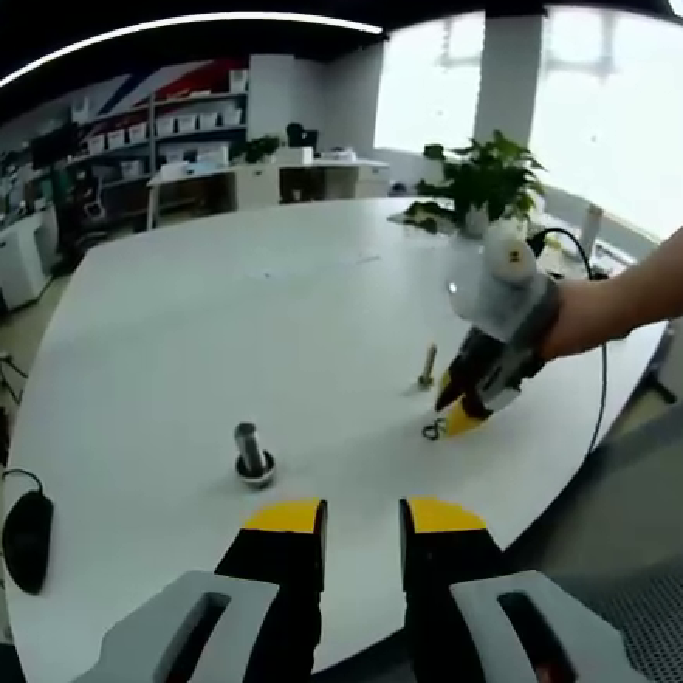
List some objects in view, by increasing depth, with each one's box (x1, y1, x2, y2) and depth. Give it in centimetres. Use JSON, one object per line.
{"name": "metal bolt", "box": [234, 423, 266, 475], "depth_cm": 25.6}
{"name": "green potted plant", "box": [407, 130, 544, 237], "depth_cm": 80.6}
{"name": "white cabinet", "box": [234, 164, 280, 211], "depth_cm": 252.7}
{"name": "green potted plant", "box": [231, 135, 282, 164], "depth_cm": 261.4}
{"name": "white desk", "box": [146, 158, 389, 229], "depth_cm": 297.6}
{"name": "white storage bin", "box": [127, 122, 147, 144], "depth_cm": 309.0}
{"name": "white storage bin", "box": [155, 115, 177, 136], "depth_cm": 326.4}
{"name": "white storage bin", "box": [177, 113, 198, 133], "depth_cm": 340.6}
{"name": "white storage bin", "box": [221, 108, 242, 127], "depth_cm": 367.8}

